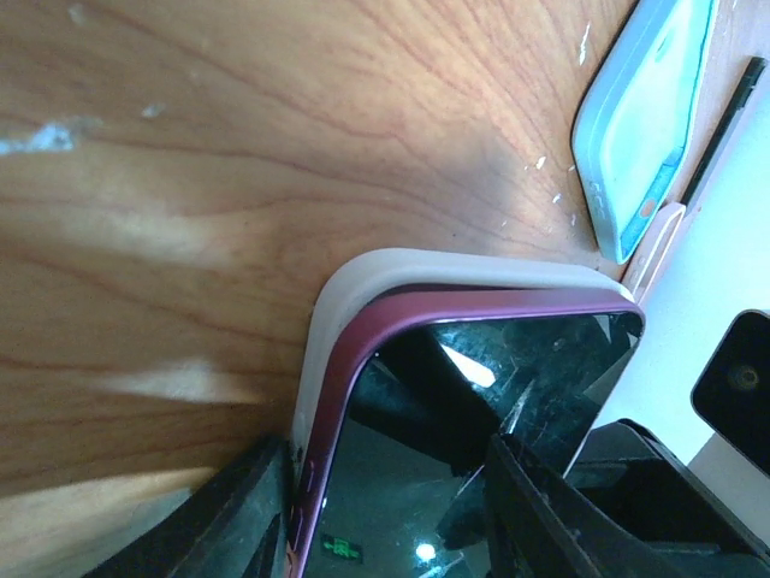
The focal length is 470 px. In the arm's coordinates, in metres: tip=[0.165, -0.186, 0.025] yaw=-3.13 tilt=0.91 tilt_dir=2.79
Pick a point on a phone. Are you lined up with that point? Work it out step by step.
Phone: at (431, 372)
Spot straight below the gripper: (387, 462)
Error right in the image ≈ 0.007 m
Error up in the image ≈ 0.026 m
Image right, in the arm's axes = (cos(yaw), sin(yaw)) = (cos(-3.13), sin(-3.13)) = (-1.000, -0.012)
Image up, in the arm's axes = (-sin(yaw), cos(yaw)) = (0.012, -1.000)
Move = error right × image right + error up × image up = 0.007 × (-1.000, -0.012) + 0.026 × (0.012, -1.000) = (-0.007, -0.026) m
New position = tip + move = (0.165, -0.186) + (-0.007, -0.026) = (0.158, -0.212) m
Distance to move = √((-0.007)² + (-0.026)²) = 0.027 m
Lined up (within 0.02 m)? 0.027 ≥ 0.02, so no
